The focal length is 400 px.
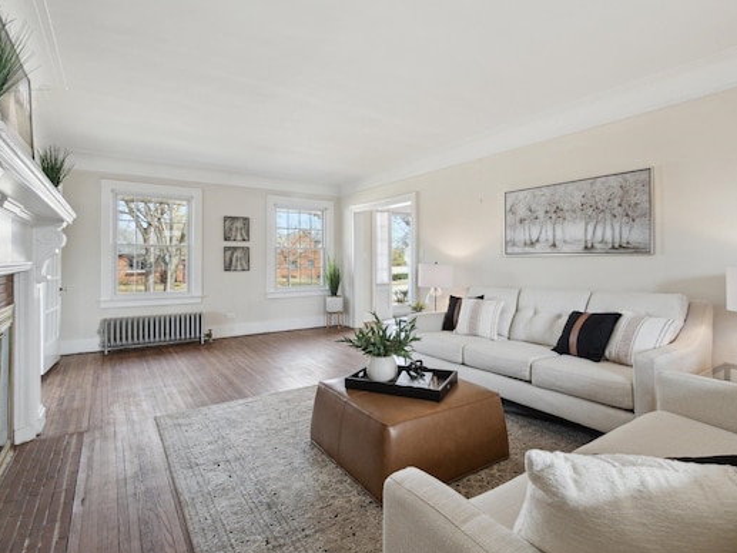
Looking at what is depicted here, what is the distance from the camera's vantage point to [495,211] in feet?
14.3

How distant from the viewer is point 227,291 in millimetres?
6352

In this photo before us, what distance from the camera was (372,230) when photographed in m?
7.11

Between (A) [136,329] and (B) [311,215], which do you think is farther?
(B) [311,215]

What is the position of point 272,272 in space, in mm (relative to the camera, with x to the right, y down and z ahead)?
(-1589, -63, 6721)

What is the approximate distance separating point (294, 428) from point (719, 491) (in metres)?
2.56

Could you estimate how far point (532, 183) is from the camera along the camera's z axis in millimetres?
3956

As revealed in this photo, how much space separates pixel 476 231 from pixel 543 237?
2.85 ft

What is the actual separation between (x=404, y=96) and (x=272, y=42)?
1.25 metres

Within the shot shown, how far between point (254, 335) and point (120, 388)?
265 cm

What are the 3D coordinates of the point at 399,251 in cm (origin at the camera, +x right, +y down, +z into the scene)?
(61, -48, 751)

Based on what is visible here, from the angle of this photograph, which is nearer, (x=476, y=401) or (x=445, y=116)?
(x=476, y=401)

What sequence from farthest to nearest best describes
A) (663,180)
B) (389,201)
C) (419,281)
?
1. (389,201)
2. (419,281)
3. (663,180)

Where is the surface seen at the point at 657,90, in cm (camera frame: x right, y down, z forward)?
(228, -146, 303)

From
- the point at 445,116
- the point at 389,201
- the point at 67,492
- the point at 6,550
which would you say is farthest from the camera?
the point at 389,201

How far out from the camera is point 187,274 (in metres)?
6.07

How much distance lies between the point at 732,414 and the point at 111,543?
273cm

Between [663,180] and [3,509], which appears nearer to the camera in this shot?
[3,509]

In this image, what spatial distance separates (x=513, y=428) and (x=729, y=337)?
168cm

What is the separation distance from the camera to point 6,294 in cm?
247

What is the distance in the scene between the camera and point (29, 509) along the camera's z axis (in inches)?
79.2

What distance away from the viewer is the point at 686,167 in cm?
291

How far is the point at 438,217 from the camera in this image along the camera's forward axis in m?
5.09
